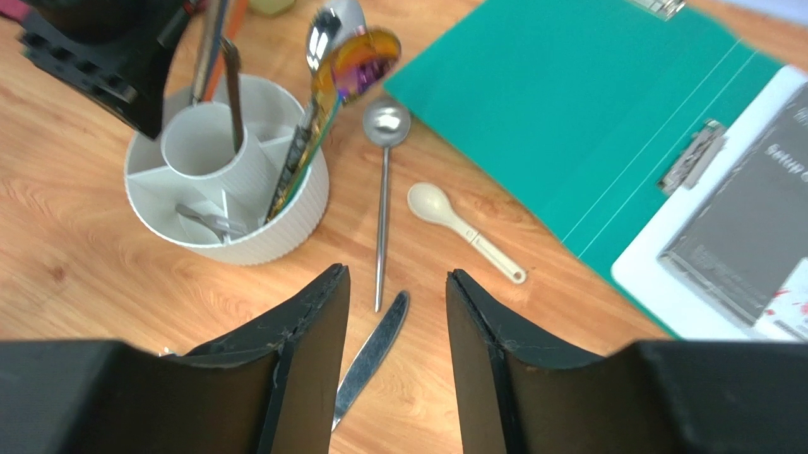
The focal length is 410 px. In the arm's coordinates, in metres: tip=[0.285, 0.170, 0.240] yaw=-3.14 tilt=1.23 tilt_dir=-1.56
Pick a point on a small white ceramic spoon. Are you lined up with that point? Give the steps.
Small white ceramic spoon: at (455, 222)
Where the gripper would land, going straight down: (409, 331)
Gap right in the picture ≈ 0.043 m
Gap up in the picture ≈ 0.098 m
Picture right, in the arm's axes = (cos(yaw), sin(yaw)) = (cos(-3.14), sin(-3.14)) = (-1.000, -0.002)
Picture up, in the arm's axes = (-sin(yaw), cos(yaw)) = (0.002, -1.000)
Move = gap right × picture right + gap up × picture up = 0.043 × (-1.000, -0.002) + 0.098 × (0.002, -1.000) = (-0.043, -0.098) m
Target = tip + move = (0.285, 0.170) + (-0.043, -0.098) = (0.242, 0.072) m
Distance to move = √((-0.043)² + (-0.098)²) = 0.107 m
Lined up (within 0.02 m)? 0.107 ≥ 0.02, so no
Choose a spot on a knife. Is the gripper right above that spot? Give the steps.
Knife: at (375, 350)
Where the gripper would land, going straight down: (409, 331)
Gap right in the picture ≈ -0.031 m
Gap up in the picture ≈ -0.016 m
Picture right, in the arm's axes = (cos(yaw), sin(yaw)) = (cos(-3.14), sin(-3.14)) = (-1.000, -0.002)
Picture up, in the arm's axes = (-sin(yaw), cos(yaw)) = (0.002, -1.000)
Move = gap right × picture right + gap up × picture up = -0.031 × (-1.000, -0.002) + (-0.016) × (0.002, -1.000) = (0.031, 0.016) m
Target = tip + move = (0.285, 0.170) + (0.031, 0.016) = (0.316, 0.186) m
Distance to move = √(0.031² + 0.016²) = 0.035 m
Lined up (within 0.02 m)? 0.035 ≥ 0.02, so no
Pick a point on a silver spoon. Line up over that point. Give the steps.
Silver spoon: at (384, 189)
Where the gripper would land, going straight down: (409, 331)
Gap right in the picture ≈ -0.024 m
Gap up in the picture ≈ 0.135 m
Picture right, in the arm's axes = (cos(yaw), sin(yaw)) = (cos(-3.14), sin(-3.14)) = (-1.000, -0.002)
Picture up, in the arm's axes = (-sin(yaw), cos(yaw)) = (0.002, -1.000)
Move = gap right × picture right + gap up × picture up = -0.024 × (-1.000, -0.002) + 0.135 × (0.002, -1.000) = (0.024, -0.135) m
Target = tip + move = (0.285, 0.170) + (0.024, -0.135) = (0.309, 0.035) m
Distance to move = √(0.024² + (-0.135)²) = 0.137 m
Lined up before moving (within 0.02 m)? 0.137 ≥ 0.02, so no
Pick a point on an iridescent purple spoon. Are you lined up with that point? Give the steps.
Iridescent purple spoon: at (365, 55)
Where the gripper would land, going straight down: (409, 331)
Gap right in the picture ≈ -0.025 m
Gap up in the picture ≈ 0.168 m
Picture right, in the arm's axes = (cos(yaw), sin(yaw)) = (cos(-3.14), sin(-3.14)) = (-1.000, -0.002)
Picture up, in the arm's axes = (-sin(yaw), cos(yaw)) = (0.002, -1.000)
Move = gap right × picture right + gap up × picture up = -0.025 × (-1.000, -0.002) + 0.168 × (0.002, -1.000) = (0.025, -0.168) m
Target = tip + move = (0.285, 0.170) + (0.025, -0.168) = (0.310, 0.002) m
Distance to move = √(0.025² + (-0.168)²) = 0.170 m
Lined up (within 0.02 m)? 0.170 ≥ 0.02, so no
